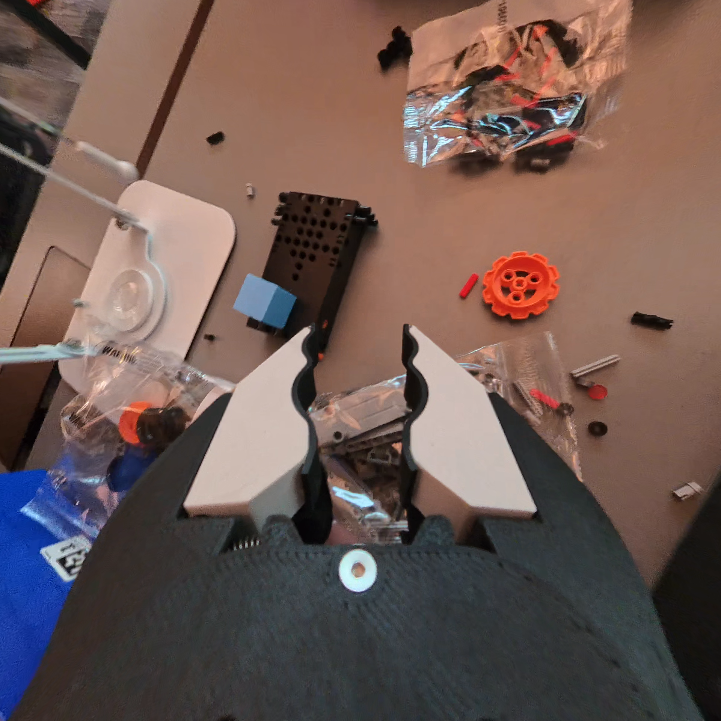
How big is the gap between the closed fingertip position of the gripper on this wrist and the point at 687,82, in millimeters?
226

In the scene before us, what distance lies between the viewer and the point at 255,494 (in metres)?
0.064

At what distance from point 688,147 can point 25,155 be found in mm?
1496

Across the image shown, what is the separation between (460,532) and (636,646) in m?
0.028

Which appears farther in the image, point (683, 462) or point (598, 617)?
point (683, 462)

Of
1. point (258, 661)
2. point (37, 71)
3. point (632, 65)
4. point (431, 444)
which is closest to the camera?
point (258, 661)

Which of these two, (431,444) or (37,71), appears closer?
(431,444)

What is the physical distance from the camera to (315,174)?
0.798ft

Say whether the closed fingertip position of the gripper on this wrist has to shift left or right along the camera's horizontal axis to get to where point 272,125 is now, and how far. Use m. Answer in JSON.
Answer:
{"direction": "left", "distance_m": 0.077}

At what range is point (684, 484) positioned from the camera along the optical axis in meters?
0.152

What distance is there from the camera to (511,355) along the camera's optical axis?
0.596 feet

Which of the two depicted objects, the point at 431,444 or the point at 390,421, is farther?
the point at 390,421

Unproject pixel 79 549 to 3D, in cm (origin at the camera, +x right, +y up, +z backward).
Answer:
(-24.0, -16.2, -25.8)

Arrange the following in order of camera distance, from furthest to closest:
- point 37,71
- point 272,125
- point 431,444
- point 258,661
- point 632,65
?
point 37,71
point 272,125
point 632,65
point 431,444
point 258,661

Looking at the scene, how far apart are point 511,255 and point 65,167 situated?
512mm

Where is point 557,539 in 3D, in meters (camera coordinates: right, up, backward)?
(0.037, -0.034, -0.057)

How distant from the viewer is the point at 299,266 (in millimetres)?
216

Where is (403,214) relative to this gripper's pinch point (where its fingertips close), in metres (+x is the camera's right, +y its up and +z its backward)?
(0.030, 0.088, -0.064)

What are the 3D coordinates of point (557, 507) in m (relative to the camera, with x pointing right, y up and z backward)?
(0.040, -0.030, -0.062)

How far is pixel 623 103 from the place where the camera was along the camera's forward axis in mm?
175

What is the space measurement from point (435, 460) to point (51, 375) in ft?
1.487

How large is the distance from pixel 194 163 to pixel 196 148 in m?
0.014

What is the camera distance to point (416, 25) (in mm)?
224

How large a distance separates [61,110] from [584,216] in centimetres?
276.3

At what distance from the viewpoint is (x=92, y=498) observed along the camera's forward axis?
260 mm

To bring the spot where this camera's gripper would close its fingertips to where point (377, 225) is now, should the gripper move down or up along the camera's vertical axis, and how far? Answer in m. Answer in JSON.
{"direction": "up", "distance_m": 0.083}

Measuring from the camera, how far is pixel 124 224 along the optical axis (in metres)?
0.279
